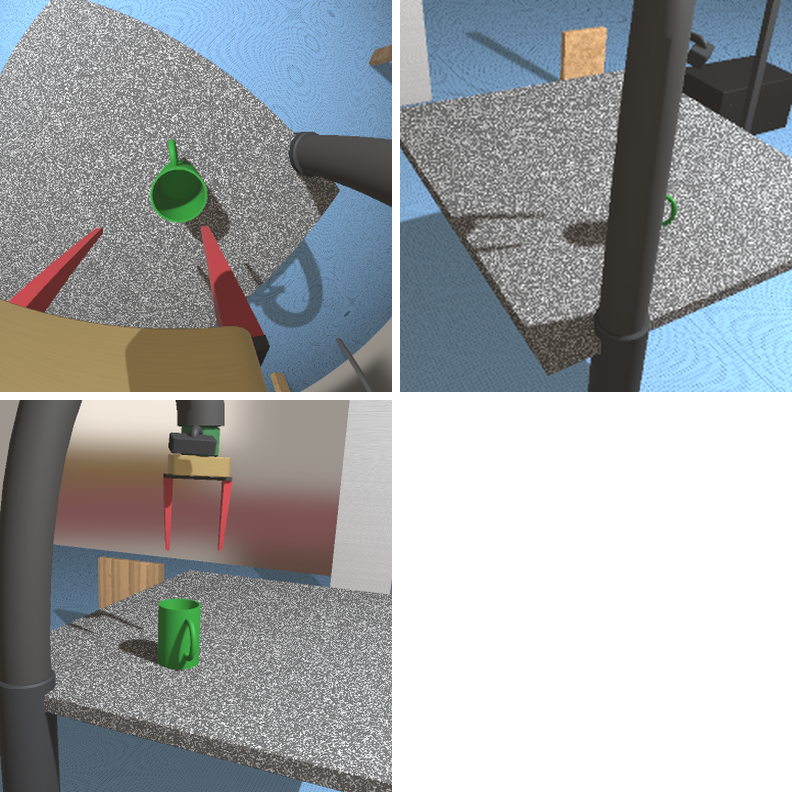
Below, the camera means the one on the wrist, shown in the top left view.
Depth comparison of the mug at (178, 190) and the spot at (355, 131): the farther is the spot at (355, 131).
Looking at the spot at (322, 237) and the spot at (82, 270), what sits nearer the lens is the spot at (82, 270).
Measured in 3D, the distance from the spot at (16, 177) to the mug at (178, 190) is 375 mm.
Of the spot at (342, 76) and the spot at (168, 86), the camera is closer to the spot at (168, 86).
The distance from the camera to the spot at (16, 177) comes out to 329 mm.
